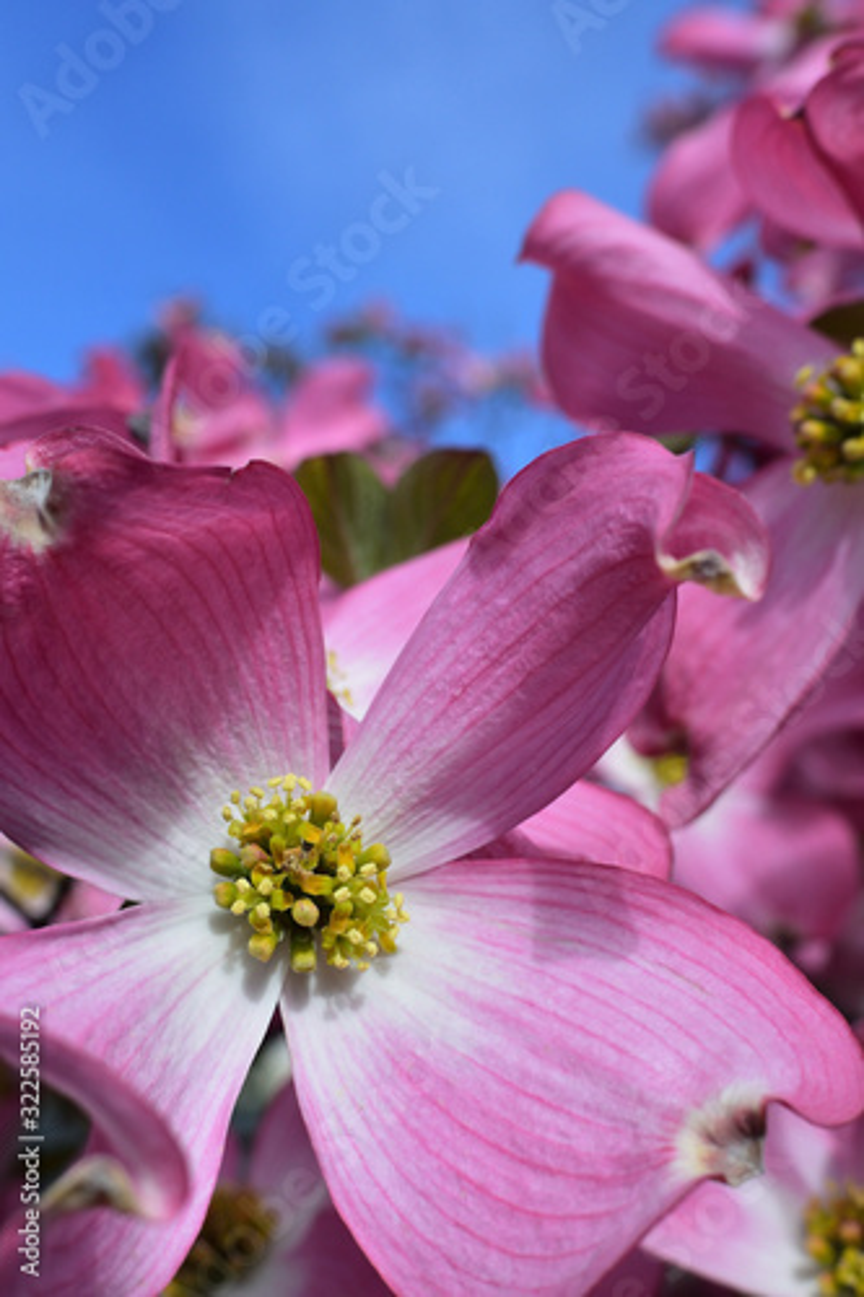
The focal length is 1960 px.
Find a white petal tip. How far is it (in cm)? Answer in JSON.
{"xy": [725, 1140], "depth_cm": 11.5}
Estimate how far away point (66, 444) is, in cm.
11.6
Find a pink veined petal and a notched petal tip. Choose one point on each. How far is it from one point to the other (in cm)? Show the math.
Pink veined petal: pixel (522, 654), depth ≈ 12.4 cm
Notched petal tip: pixel (717, 543), depth ≈ 12.2 cm
Offset in the image plane ≈ 1.4 cm
Depth offset = 12.4 − 12.2 = 0.2 cm
Total distance = √(offset in the image plane² + depth offset²) = √(1.4² + 0.2²) = 1.4 cm
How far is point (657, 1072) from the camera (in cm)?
12.0
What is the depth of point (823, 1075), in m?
0.118
